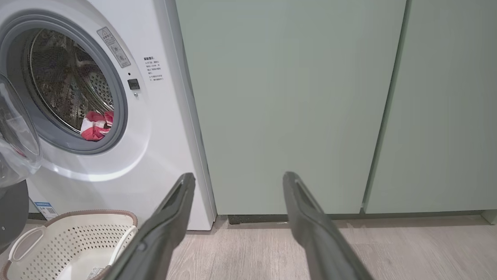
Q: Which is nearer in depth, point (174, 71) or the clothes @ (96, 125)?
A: Point (174, 71).
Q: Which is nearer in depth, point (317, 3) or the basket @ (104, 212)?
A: Point (317, 3).
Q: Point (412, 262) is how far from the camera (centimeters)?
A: ~57.6 centimeters.
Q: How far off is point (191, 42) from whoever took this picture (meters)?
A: ~0.461 meters.
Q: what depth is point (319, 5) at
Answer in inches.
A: ~16.8 inches.
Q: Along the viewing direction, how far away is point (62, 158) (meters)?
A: ~0.620 meters.
